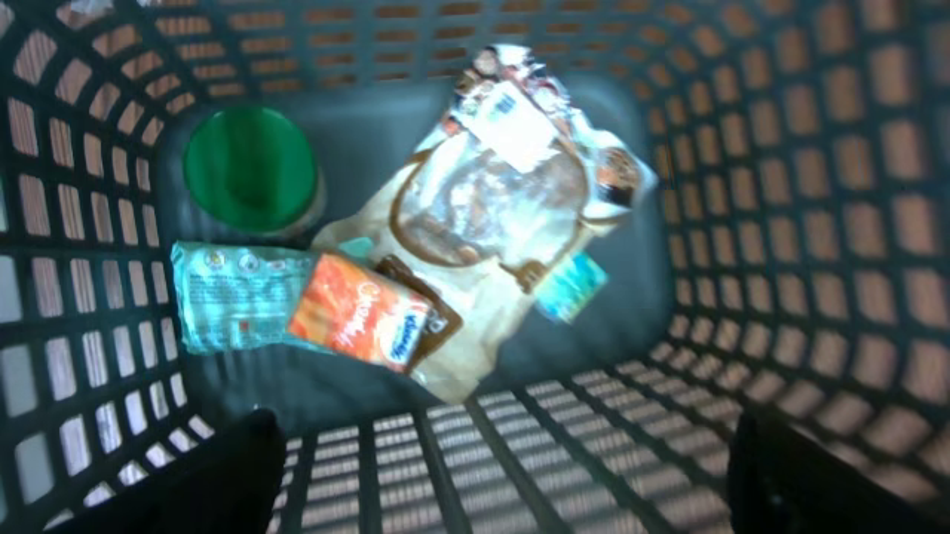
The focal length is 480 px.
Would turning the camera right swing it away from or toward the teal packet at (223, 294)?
away from

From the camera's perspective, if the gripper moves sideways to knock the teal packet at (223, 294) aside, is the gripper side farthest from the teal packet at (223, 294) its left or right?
right

